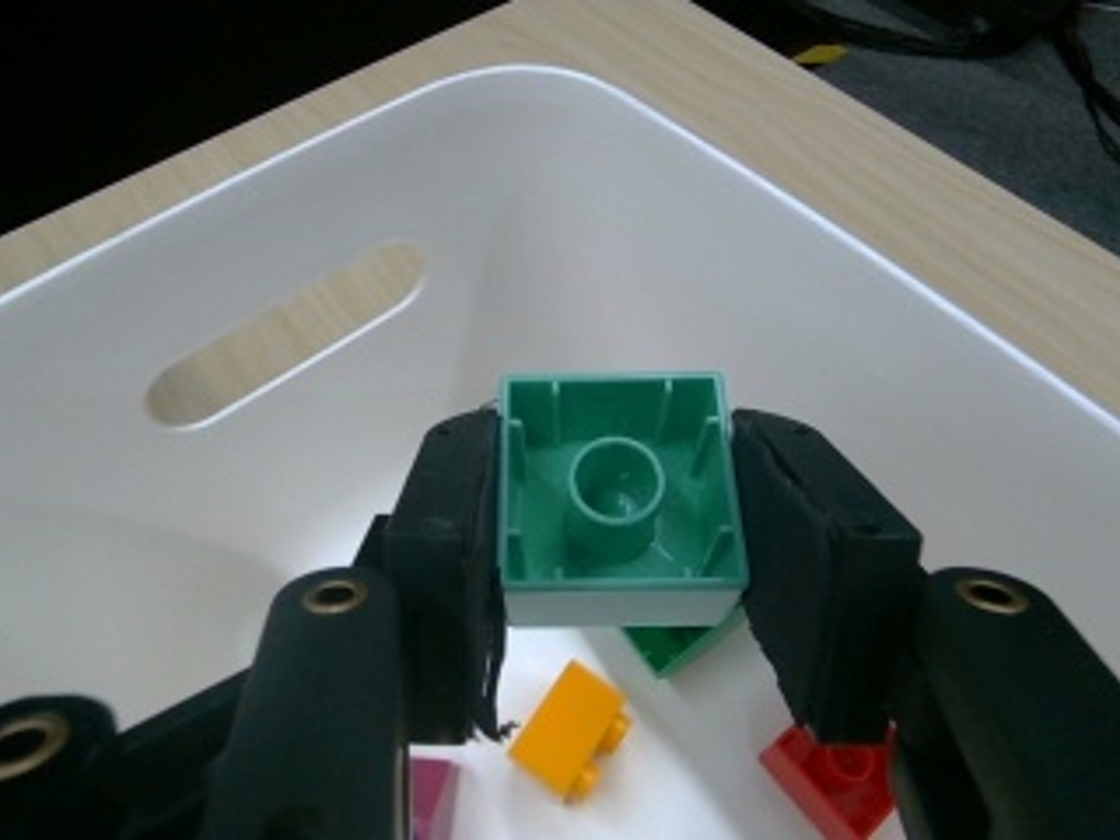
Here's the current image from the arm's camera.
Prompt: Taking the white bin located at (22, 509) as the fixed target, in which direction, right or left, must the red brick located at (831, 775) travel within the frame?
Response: Left.

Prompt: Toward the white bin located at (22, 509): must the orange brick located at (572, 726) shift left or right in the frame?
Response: Left.

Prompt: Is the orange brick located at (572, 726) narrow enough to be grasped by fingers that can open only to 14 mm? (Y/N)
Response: N.

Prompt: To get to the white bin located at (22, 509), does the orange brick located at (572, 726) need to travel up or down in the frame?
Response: Up.

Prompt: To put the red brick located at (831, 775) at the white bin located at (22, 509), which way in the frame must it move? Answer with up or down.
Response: Up.

